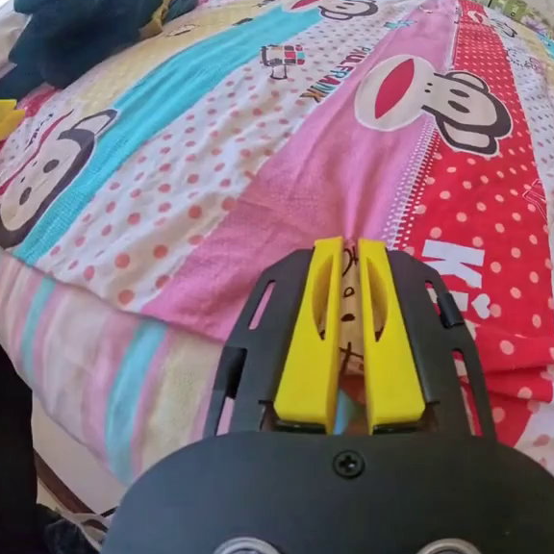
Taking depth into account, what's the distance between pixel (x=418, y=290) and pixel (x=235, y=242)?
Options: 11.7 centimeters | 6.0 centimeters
11.7 centimeters
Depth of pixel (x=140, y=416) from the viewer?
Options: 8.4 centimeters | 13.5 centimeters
13.5 centimeters
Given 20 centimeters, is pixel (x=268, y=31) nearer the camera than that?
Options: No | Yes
No
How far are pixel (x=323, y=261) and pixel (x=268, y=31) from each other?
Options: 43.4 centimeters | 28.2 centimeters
43.4 centimeters
